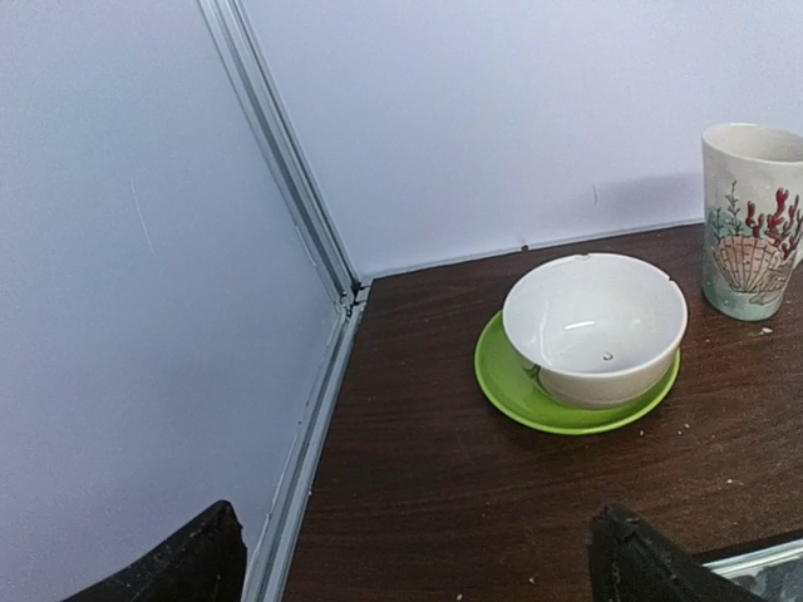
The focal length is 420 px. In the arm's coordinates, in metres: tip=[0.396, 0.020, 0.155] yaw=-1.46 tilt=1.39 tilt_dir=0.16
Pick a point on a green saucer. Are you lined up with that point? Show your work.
Green saucer: at (520, 398)
Where the gripper would land if lowered straight down: below the picture
Error right in the picture ~ 0.037 m
Error up in the picture ~ 0.148 m
Picture right, in the arm's axes = (cos(yaw), sin(yaw)) = (cos(-1.46), sin(-1.46)) = (0.111, -0.994)
Picture up, in the arm's axes = (-sin(yaw), cos(yaw)) = (0.994, 0.111)
Move = error right * picture right + error up * picture up = 0.037 * (0.111, -0.994) + 0.148 * (0.994, 0.111) = (0.151, -0.020) m
Goal = tip + move = (0.396, 0.020) + (0.151, -0.020) = (0.547, 0.000) m
Distance to move = sqrt(0.151**2 + (-0.020)**2) = 0.152 m
Lined up (within 0.02 m)? 0.152 >= 0.02, so no
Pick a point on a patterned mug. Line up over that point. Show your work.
Patterned mug: at (750, 162)
Where the gripper would land if lowered straight down: below the picture
Error right in the picture ~ 0.219 m
Error up in the picture ~ 0.169 m
Picture right, in the arm's axes = (cos(yaw), sin(yaw)) = (cos(-1.46), sin(-1.46)) = (0.111, -0.994)
Picture up, in the arm's axes = (-sin(yaw), cos(yaw)) = (0.994, 0.111)
Move = error right * picture right + error up * picture up = 0.219 * (0.111, -0.994) + 0.169 * (0.994, 0.111) = (0.192, -0.199) m
Goal = tip + move = (0.396, 0.020) + (0.192, -0.199) = (0.588, -0.179) m
Distance to move = sqrt(0.192**2 + (-0.199)**2) = 0.277 m
Lined up before the move (within 0.02 m)? 0.277 >= 0.02, so no
